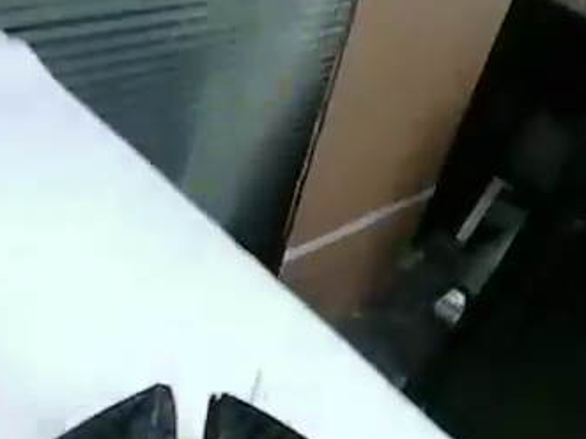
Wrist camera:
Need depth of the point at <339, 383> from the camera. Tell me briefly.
Looks like 0.58 meters.
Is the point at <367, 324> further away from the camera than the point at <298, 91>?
yes
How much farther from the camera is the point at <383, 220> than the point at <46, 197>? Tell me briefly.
The point at <383, 220> sits 1.22 meters further back.
